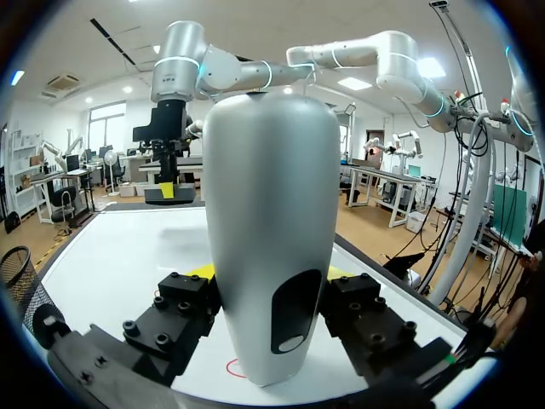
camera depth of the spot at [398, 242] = 1845 millimetres
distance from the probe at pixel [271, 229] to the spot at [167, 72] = 352 millimetres
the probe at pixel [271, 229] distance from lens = 61 millimetres
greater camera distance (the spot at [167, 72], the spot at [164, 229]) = the spot at [164, 229]
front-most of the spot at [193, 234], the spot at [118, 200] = the spot at [193, 234]
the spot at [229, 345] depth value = 128 millimetres
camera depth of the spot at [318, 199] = 64 millimetres
